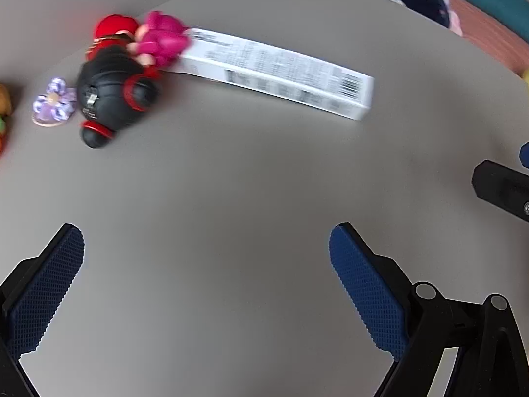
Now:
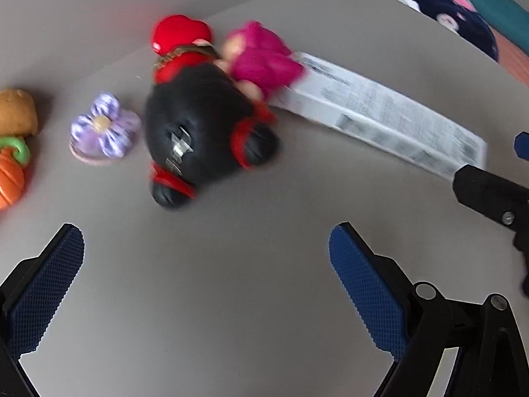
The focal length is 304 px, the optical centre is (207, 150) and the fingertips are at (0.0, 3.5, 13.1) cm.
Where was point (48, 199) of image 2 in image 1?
[18, 156]
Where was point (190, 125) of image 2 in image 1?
[97, 84]
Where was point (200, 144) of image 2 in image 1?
[106, 97]
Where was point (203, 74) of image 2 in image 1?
[110, 51]
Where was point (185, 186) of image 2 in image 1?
[105, 131]
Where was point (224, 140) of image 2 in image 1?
[121, 92]
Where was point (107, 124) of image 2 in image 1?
[57, 98]
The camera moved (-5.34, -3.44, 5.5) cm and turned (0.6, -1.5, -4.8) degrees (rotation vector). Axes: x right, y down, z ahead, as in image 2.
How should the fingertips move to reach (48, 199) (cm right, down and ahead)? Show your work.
In image 1: (18, 156)
Lens distortion: too large to triangulate
Depth ≈ 15.5 cm
Right of the camera ≈ -9.1 cm
Down from the camera ≈ 2.8 cm
From the fingertips = (right, down, depth) - fingertips = (-9.1, 2.8, 15.5) - (0.0, 3.5, 13.1) = (-9.1, -0.7, 2.4) cm
Between the fingers? no
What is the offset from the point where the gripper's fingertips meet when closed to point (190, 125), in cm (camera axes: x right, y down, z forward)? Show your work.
In image 1: (97, 84)
Lens distortion: too large to triangulate
Depth ≈ 12.7 cm
Right of the camera = (x - centre x) · depth / focal length = (190 - 207) · 12.7 / 304 = -0.7 cm
Down from the camera = (y - centre y) · depth / focal length = (125 - 150) · 12.7 / 304 = -1.0 cm
From the fingertips = (right, down, depth) - fingertips = (-0.7, -1.0, 12.7) - (0.0, 3.5, 13.1) = (-0.7, -4.5, -0.4) cm
Between the fingers? no
